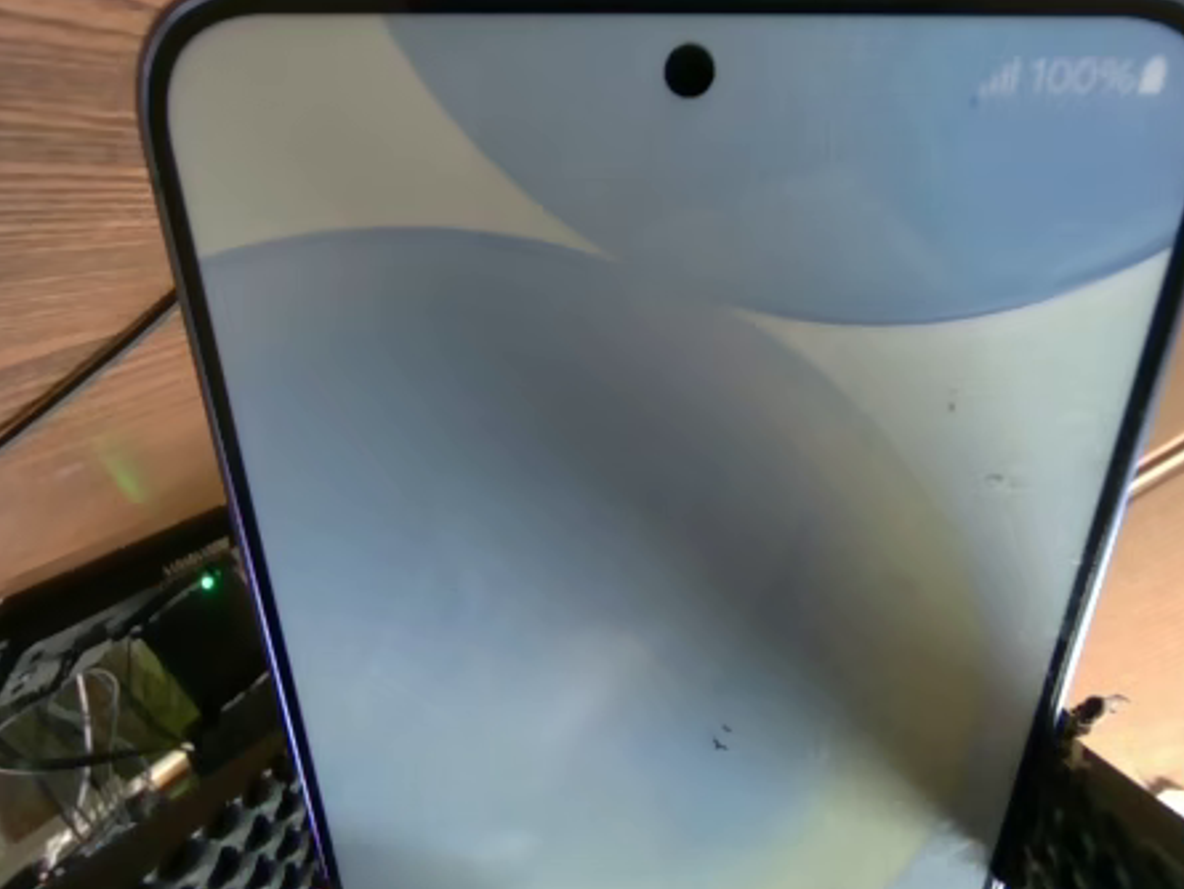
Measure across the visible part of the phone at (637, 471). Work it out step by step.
Physical size ≈ 7.7 cm
Edge pixels: (224, 471), (1129, 471)
Size in pixels = 1129 − 224 = 905 px
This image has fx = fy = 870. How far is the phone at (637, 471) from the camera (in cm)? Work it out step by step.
Distance = focal length × physical size / size in pixels = 870 × 7.7 / 905 = 7.4 cm
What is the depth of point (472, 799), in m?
0.090
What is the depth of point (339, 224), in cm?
6.6
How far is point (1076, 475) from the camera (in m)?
0.072
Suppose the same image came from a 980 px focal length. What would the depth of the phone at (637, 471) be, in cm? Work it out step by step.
Distance = focal length × physical size / size in pixels = 980 × 7.7 / 905 = 8.3 cm
